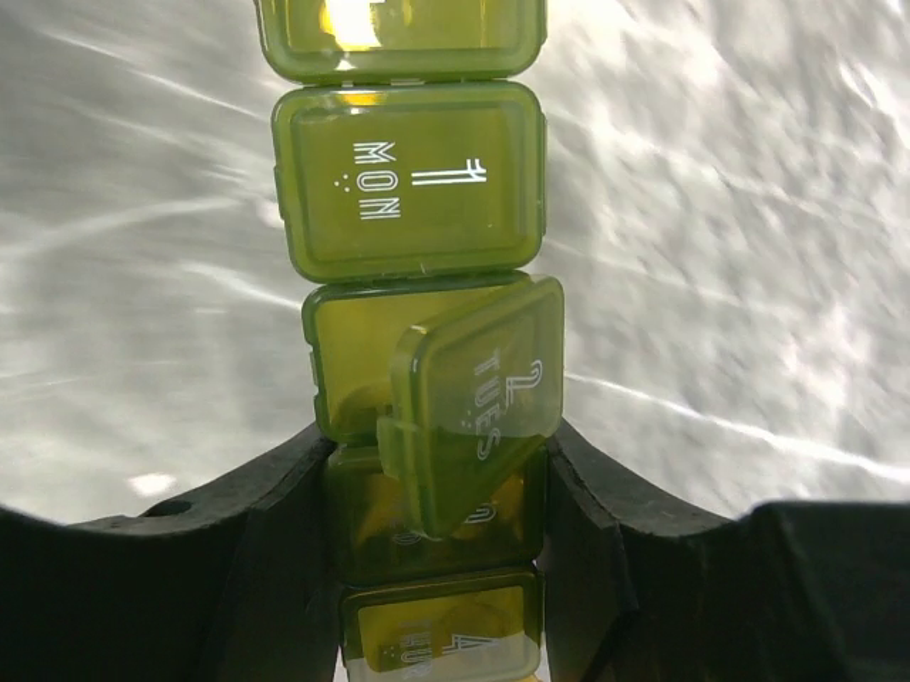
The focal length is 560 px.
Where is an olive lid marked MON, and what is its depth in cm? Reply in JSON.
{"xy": [414, 185], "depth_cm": 8.4}
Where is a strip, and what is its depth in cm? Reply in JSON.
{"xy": [405, 29], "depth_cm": 7.9}
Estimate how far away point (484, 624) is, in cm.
10.6
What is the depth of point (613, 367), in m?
0.184
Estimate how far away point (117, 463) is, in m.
0.191
